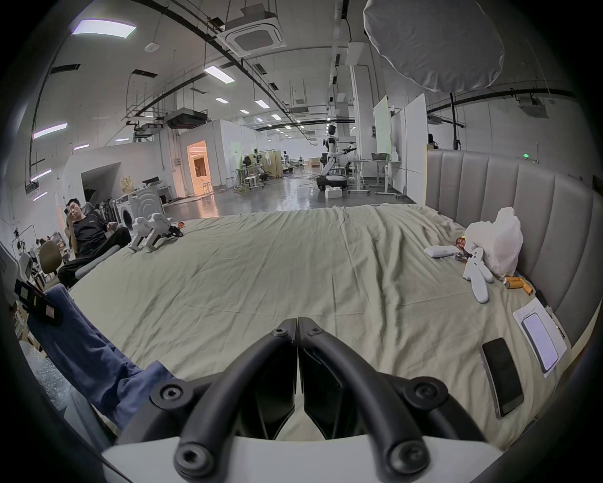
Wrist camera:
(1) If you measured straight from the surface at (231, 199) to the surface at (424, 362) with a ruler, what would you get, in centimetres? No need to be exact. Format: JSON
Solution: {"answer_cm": 522}
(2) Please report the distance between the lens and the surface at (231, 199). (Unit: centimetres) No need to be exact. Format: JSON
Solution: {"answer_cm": 473}
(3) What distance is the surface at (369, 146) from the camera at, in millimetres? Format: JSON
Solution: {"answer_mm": 4788}
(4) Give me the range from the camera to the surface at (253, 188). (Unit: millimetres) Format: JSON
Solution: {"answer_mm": 5443}
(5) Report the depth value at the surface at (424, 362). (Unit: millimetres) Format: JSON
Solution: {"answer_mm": 203}
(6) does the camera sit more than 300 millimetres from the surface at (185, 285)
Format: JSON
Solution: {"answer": true}
